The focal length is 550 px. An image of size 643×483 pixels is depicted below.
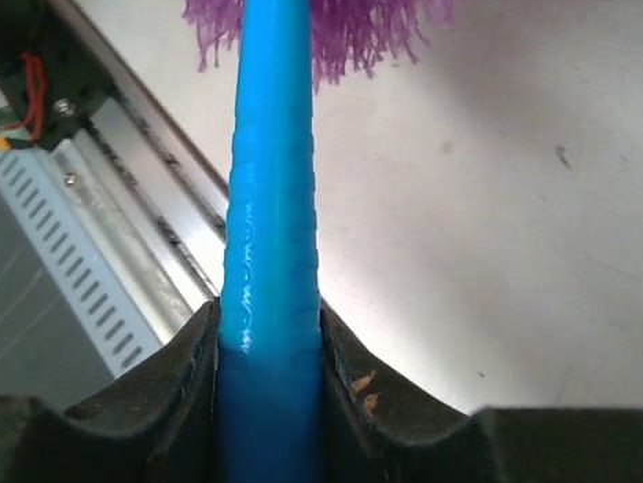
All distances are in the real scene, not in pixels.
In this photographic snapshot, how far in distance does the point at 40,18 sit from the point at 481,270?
339 millimetres

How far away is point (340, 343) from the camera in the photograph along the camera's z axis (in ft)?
0.369

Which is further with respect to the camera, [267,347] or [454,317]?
[454,317]

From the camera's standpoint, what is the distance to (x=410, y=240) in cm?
28.6

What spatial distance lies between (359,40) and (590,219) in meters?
0.152

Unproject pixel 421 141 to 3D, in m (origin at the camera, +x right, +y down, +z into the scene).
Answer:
(0.052, -0.053, 0.292)

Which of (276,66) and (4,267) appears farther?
(4,267)

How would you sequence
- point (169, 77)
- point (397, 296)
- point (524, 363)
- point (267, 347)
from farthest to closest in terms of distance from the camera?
point (169, 77) > point (397, 296) > point (524, 363) > point (267, 347)

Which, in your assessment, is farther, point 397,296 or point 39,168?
point 39,168

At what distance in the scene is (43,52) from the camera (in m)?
0.370

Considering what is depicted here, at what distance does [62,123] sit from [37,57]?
54 mm

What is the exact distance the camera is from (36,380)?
0.343 m

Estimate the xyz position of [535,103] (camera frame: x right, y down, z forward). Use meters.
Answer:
(0.105, -0.068, 0.278)

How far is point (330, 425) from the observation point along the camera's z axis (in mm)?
97

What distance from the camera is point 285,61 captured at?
122 mm

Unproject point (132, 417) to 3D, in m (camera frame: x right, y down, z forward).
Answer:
(-0.025, 0.024, 0.071)

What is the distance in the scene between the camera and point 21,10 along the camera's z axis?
356mm

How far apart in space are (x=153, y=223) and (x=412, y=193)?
0.528 feet

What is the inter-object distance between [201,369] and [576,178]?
0.229 m

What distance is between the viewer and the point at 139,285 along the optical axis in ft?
1.085

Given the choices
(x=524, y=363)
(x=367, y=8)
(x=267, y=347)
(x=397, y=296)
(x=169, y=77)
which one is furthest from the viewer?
(x=169, y=77)

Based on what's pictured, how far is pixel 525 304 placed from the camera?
0.266m

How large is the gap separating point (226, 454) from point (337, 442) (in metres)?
0.024
